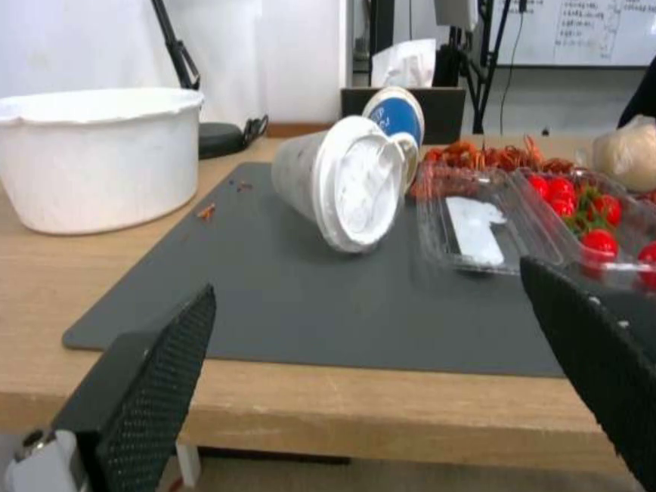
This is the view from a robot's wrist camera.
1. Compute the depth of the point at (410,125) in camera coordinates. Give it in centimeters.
48.0 cm
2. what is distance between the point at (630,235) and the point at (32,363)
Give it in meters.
0.477 m
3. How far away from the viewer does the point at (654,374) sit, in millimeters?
68 mm
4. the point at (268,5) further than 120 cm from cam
No
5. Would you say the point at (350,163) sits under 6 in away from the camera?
No
